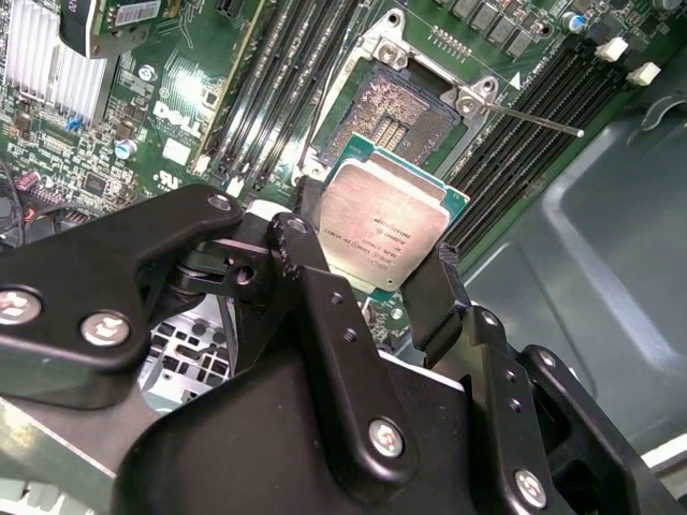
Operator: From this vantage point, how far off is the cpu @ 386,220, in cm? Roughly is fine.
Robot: I'd estimate 14 centimetres.
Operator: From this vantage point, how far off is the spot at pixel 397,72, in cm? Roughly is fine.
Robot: I'd estimate 20 centimetres.
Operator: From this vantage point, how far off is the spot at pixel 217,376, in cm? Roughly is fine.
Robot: I'd estimate 30 centimetres.
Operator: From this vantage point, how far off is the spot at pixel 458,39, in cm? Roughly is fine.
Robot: I'd estimate 20 centimetres.
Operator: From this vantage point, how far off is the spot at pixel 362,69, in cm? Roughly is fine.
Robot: I'd estimate 20 centimetres.
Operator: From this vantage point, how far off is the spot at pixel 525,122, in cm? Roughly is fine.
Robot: I'd estimate 21 centimetres.
